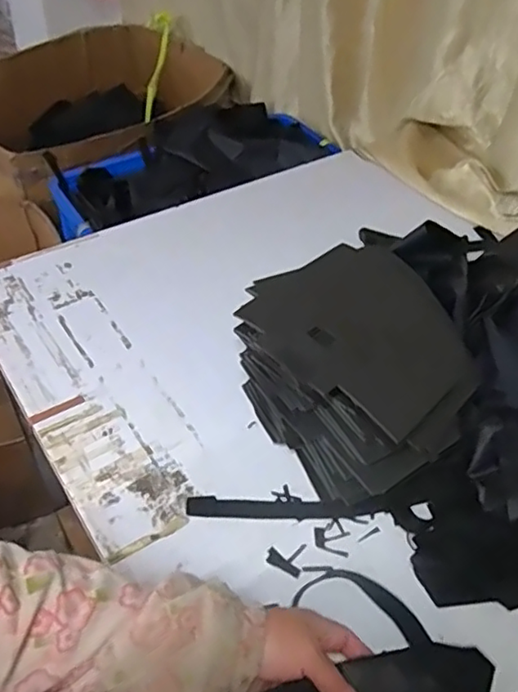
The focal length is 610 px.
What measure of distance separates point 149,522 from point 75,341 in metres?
0.259

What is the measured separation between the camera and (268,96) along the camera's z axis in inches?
57.99

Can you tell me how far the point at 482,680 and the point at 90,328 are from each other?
558mm

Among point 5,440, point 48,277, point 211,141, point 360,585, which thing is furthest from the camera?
point 211,141

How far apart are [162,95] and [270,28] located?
0.487 meters

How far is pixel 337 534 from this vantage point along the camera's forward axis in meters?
0.594

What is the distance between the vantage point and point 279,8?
129.9 cm

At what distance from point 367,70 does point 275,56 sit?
0.855 feet

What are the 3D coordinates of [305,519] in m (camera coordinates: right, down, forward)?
(0.046, 0.174, 0.603)

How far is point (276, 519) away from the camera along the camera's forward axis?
1.977 ft

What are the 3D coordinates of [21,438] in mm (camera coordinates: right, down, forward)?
(-435, 170, 1103)

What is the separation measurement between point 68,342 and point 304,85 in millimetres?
848

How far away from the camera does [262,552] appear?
22.75 inches

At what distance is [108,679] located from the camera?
383 mm

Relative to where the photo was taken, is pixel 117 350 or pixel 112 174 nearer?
pixel 117 350

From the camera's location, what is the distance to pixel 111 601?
405 mm

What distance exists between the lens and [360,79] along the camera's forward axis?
1.226 m

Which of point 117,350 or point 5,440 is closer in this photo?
point 117,350

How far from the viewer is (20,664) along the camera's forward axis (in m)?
0.369

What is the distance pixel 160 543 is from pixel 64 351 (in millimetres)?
276

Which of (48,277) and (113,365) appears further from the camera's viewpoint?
(48,277)

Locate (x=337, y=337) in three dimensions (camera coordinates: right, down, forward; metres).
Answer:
(0.077, -0.009, 0.603)

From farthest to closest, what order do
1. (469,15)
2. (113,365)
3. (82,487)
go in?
1. (469,15)
2. (113,365)
3. (82,487)
